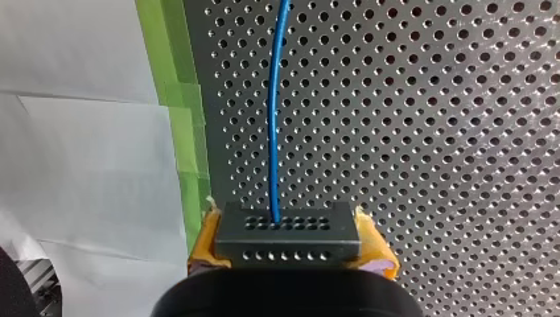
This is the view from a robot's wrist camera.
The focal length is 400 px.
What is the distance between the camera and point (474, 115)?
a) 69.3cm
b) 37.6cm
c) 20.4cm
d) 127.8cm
b
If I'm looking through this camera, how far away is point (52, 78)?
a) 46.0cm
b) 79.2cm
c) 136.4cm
a
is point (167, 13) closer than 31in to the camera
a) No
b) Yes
b
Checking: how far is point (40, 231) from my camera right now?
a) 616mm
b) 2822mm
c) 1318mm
a
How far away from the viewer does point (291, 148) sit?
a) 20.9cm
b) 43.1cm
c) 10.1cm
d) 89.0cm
b
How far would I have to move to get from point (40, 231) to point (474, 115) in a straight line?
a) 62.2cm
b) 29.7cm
a
